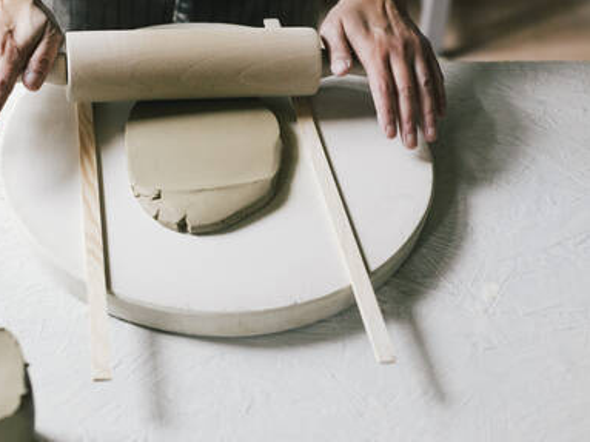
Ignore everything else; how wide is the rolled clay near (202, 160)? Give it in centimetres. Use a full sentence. The span of the rolled clay near (202, 160) from edge to edge is 14.1 cm.
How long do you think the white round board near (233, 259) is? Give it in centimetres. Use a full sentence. Taking its longest dimension, the white round board near (233, 259) measures about 36.8 cm.
